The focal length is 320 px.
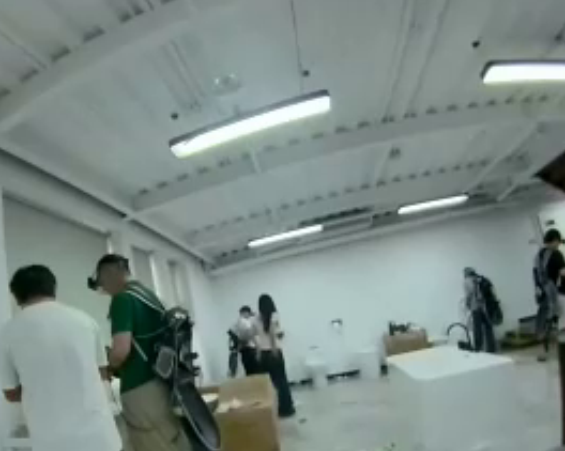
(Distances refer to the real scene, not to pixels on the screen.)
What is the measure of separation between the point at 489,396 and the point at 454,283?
3.388 m

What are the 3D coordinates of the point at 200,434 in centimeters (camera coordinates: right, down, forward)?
(-39.7, 107.1, 138.9)

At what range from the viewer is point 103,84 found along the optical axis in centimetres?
192.0

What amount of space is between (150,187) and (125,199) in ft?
1.024

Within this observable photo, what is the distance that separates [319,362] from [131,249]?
343.0cm

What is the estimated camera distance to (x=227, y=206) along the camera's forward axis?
4334mm

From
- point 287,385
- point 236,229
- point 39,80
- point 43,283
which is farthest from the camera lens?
point 236,229

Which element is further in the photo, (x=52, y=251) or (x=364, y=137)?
(x=364, y=137)

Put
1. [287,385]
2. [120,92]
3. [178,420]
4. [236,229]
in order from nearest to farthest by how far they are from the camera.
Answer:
1. [178,420]
2. [120,92]
3. [287,385]
4. [236,229]

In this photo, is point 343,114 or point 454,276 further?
point 454,276

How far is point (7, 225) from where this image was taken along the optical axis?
177.8 cm

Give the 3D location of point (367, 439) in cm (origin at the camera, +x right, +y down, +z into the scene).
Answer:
(83.6, 180.7, 245.9)

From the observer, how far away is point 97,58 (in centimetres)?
156.7

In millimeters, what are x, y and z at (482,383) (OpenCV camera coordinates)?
(1538, 1048, 2104)

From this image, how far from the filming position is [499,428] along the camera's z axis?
2001 millimetres

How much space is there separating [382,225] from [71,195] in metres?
4.475

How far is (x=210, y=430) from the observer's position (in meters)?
1.510

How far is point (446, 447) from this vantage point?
6.468 ft

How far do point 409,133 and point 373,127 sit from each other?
1.202 ft

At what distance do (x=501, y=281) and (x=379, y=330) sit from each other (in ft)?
7.299

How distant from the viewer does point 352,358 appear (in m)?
5.028

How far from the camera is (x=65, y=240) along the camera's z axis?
2404 mm

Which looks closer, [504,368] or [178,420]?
[178,420]
